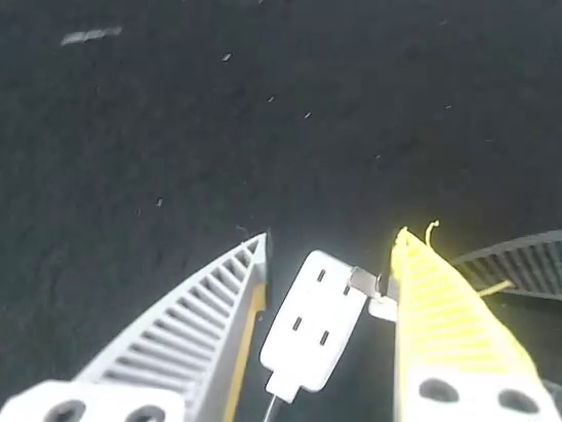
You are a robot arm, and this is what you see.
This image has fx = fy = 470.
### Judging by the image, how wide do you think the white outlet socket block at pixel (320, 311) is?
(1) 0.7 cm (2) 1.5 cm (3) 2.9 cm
(3)

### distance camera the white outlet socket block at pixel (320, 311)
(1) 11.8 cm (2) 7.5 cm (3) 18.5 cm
(3)

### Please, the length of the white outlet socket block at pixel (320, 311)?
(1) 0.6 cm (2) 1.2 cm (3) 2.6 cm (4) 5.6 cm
(4)

